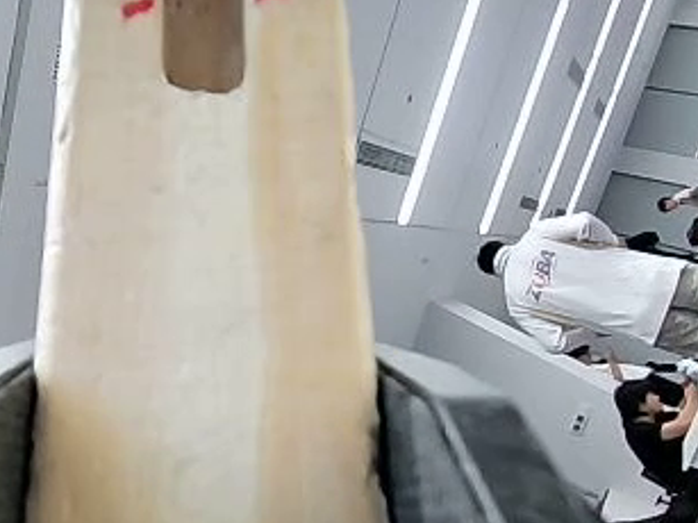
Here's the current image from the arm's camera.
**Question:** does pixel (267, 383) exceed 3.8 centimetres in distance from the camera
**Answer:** yes

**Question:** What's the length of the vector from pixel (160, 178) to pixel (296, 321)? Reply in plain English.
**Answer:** That's roughly 2.4 centimetres.

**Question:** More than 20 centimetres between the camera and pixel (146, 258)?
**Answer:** no

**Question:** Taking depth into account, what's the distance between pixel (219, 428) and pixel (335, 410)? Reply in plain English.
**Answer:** Roughly 1.3 centimetres.

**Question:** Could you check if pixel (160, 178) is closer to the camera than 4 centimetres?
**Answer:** no

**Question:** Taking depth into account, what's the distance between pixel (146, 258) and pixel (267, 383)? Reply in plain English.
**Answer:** About 2.0 centimetres.

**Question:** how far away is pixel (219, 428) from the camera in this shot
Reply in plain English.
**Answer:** The camera is 7.0 centimetres from pixel (219, 428).

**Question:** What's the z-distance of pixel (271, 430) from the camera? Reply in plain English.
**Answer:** About 7.1 centimetres.

